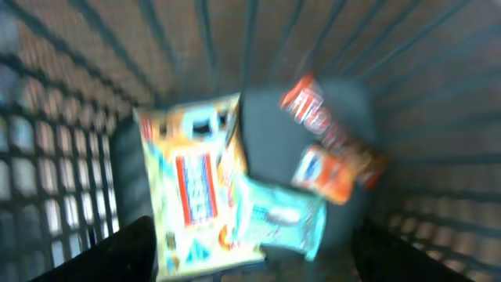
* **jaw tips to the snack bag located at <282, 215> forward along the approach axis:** 17.6 cm
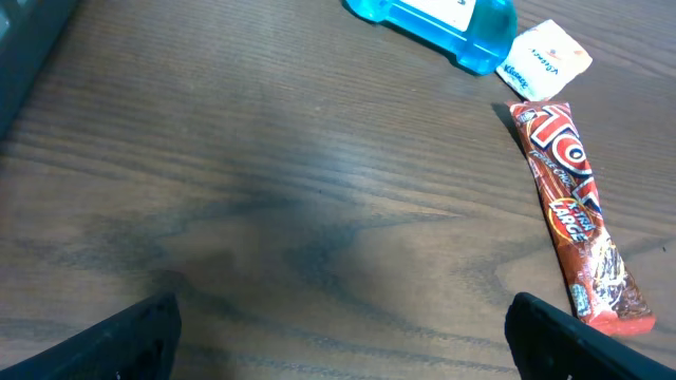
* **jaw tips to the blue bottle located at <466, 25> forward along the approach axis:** 20.7 cm
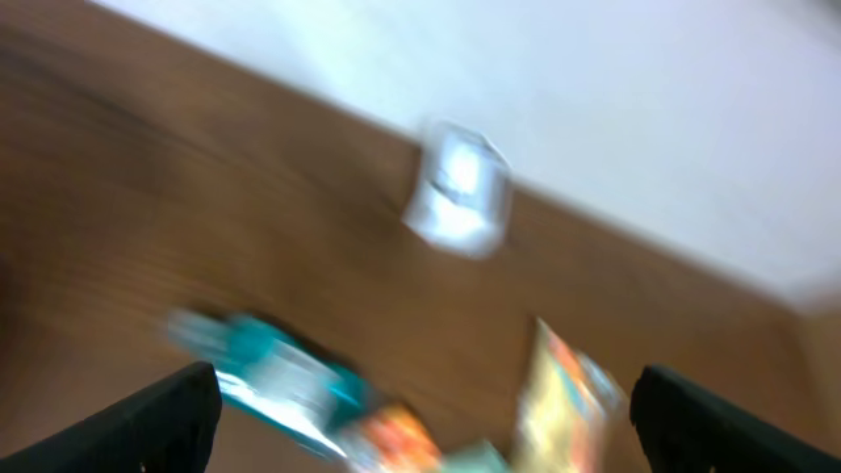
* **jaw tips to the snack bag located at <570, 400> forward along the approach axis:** 27.3 cm
